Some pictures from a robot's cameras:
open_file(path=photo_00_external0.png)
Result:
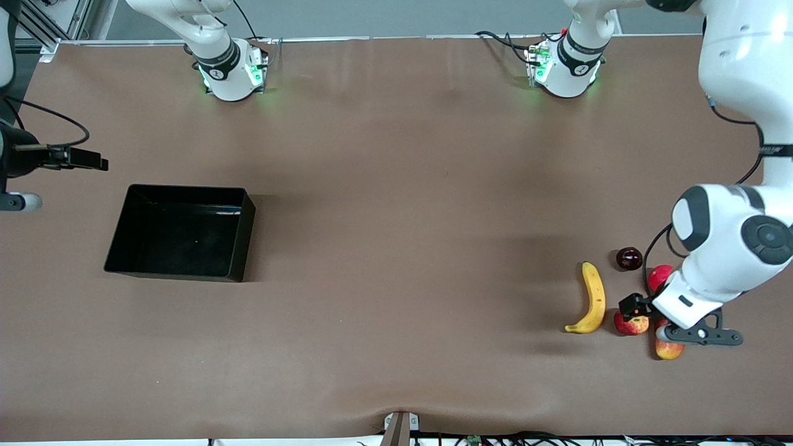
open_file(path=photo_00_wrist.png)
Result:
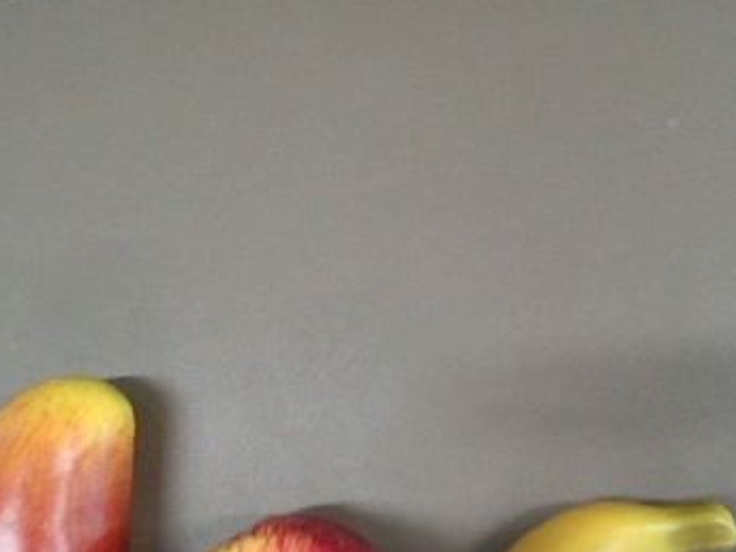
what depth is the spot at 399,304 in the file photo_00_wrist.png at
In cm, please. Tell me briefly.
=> Depth: 32.6 centimeters.
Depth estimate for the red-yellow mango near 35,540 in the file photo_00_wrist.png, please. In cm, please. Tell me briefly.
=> Looks like 27.4 centimeters.
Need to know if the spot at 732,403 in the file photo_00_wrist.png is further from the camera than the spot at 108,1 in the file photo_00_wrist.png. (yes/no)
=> No
